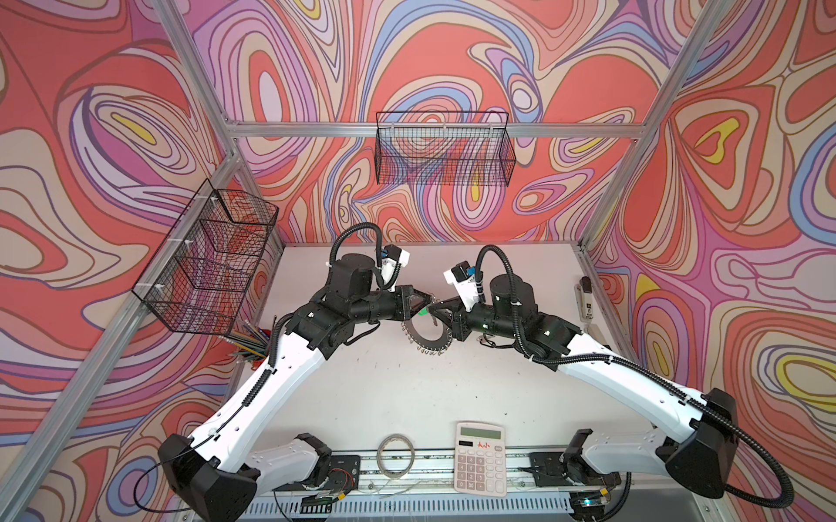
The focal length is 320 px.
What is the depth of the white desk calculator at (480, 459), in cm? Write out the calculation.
Opposite edges: (453, 459), (506, 459)
Actual span: about 12.2 cm
Span in the image = 506 - 453 = 53 px
Distance from the camera = focal length * actual span / span in the image = 320 * 12.2 / 53 = 73.7 cm
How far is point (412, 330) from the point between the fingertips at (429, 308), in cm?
8.8
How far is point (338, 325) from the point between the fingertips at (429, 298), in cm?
23.6
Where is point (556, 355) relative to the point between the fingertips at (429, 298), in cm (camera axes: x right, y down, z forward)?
19.9, 8.0, -16.9
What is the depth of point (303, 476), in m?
0.612
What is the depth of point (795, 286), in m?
0.569
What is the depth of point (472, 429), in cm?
77.6
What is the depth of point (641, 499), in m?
0.711
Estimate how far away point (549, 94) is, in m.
0.886
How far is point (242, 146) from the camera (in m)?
0.972
